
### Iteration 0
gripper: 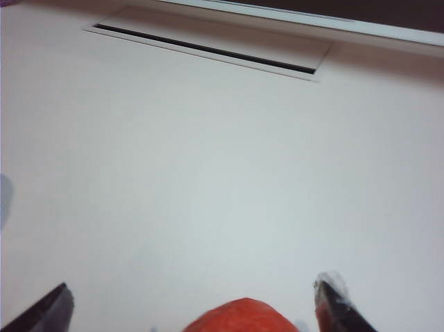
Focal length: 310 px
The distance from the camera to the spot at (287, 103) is 14.5 inches.
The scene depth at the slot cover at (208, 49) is 18.9 inches.

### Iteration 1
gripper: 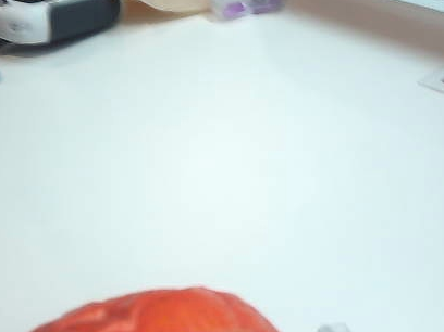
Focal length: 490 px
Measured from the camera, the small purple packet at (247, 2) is 23.3 inches away.
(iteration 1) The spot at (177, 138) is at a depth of 15.4 inches.
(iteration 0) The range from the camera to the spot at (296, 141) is 12.6 inches.
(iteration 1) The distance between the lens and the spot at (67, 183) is 13.9 inches.
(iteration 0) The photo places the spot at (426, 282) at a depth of 8.3 inches.
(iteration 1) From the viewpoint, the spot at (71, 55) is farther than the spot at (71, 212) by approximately 8.1 inches.
